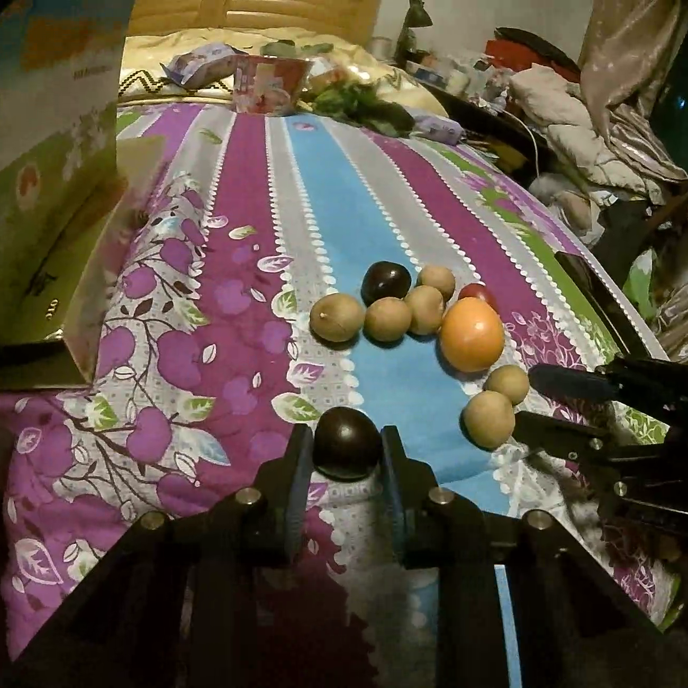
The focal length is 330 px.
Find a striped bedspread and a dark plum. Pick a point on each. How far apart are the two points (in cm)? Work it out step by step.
Striped bedspread: pixel (223, 297), depth: about 14.7 cm
Dark plum: pixel (347, 443), depth: about 11.0 cm
Gap in the image plane: about 8.4 cm
Depth gap = 14.7 - 11.0 = 3.7 cm
Total distance = sqrt(gap in the image plane^2 + depth gap^2) = sqrt(8.4^2 + 3.7^2) = 9.2 cm
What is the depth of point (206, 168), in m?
0.227
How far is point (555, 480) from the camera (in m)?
0.141
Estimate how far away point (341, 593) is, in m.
0.090
